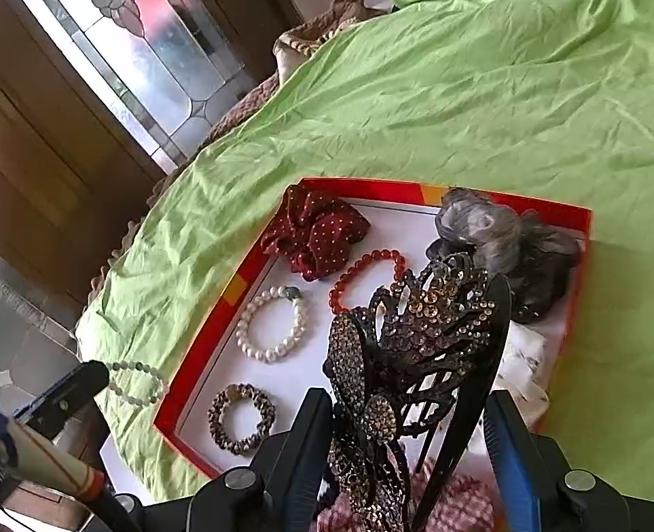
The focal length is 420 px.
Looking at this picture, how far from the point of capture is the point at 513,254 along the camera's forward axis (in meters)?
0.209

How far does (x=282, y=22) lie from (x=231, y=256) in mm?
972

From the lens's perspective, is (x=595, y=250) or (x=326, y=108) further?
(x=326, y=108)

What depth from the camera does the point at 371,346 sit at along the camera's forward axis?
111 millimetres

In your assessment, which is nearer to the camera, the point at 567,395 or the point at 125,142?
the point at 567,395

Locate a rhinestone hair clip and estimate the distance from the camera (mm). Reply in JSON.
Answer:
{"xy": [405, 365], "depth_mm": 104}

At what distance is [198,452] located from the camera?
29.7 cm

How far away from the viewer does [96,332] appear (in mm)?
494

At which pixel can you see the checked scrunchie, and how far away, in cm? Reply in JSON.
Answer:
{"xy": [460, 509], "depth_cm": 16.5}

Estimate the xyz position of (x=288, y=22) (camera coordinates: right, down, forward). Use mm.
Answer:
(-144, -722, 1097)

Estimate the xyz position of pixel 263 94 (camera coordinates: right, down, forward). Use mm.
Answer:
(-127, -314, 723)

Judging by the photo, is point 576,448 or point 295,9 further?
point 295,9

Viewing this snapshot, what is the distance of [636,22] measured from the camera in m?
0.330

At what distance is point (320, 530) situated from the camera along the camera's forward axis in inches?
7.61

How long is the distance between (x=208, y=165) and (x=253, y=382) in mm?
359

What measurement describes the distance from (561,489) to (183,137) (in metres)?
1.116

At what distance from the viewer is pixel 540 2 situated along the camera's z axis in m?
0.387

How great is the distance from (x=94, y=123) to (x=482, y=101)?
85.8cm

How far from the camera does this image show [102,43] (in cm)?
79.0

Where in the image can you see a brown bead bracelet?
[242, 418]
